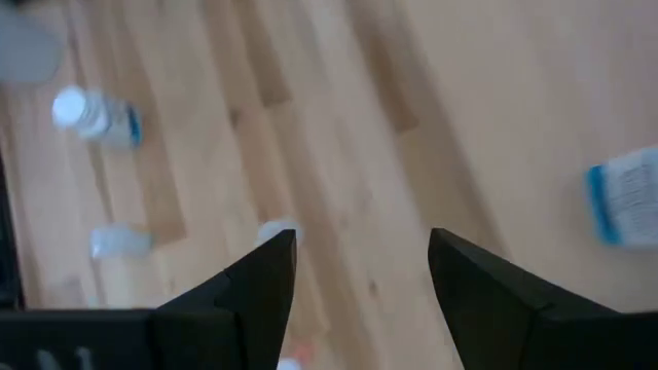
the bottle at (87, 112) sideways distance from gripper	left 0.265 meters
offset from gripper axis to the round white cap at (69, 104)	left 0.283 meters, up 0.016 meters
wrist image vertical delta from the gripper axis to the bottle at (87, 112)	up 0.008 meters
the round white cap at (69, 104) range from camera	0.343 meters
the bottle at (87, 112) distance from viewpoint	0.344 meters
